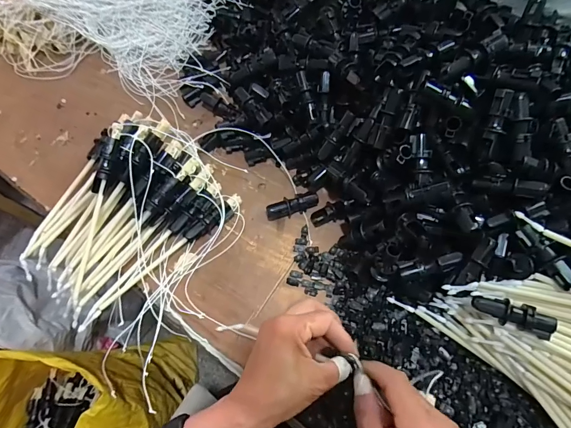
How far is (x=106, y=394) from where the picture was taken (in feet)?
1.70

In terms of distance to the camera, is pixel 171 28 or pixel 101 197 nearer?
pixel 101 197

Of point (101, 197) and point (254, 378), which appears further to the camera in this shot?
point (101, 197)

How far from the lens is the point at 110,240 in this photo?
439 mm

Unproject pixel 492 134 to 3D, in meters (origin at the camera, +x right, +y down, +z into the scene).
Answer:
(0.209, -0.080, 0.363)

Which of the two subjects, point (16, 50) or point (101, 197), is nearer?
point (101, 197)

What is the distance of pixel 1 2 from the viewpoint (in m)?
0.56

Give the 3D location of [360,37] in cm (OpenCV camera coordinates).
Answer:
(9.3, -21.9, 44.9)

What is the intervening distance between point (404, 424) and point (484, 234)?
7.99 inches

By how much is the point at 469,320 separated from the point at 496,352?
0.131 feet

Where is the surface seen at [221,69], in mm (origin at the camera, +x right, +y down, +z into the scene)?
(-97, -218, 551)

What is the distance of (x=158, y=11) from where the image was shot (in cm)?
57.2

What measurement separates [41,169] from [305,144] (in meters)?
0.37

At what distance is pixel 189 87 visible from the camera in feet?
1.79

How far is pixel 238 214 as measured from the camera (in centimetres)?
46.8

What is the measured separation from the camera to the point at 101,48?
57.6 centimetres

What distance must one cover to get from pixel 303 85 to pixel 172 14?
0.923ft

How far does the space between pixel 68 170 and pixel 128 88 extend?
14.9 cm

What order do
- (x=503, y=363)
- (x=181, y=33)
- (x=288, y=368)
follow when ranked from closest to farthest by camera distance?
1. (x=288, y=368)
2. (x=503, y=363)
3. (x=181, y=33)

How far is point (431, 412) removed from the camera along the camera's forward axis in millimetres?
281

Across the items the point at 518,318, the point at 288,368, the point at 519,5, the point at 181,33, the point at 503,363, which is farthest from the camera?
the point at 181,33

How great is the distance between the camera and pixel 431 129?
40.2cm

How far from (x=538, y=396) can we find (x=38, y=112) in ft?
2.37
